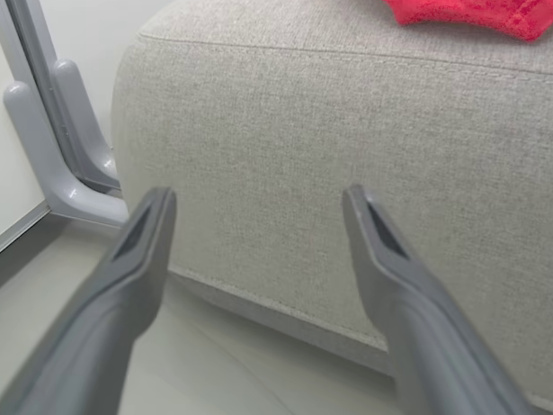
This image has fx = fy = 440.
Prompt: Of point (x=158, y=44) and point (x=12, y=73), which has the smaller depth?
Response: point (x=158, y=44)

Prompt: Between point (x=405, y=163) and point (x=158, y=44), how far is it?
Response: 8.1 in

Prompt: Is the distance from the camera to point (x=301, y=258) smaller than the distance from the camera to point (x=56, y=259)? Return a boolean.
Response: true

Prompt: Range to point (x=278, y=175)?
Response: 11.7 in

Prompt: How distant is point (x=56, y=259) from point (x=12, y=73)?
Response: 10.2 in

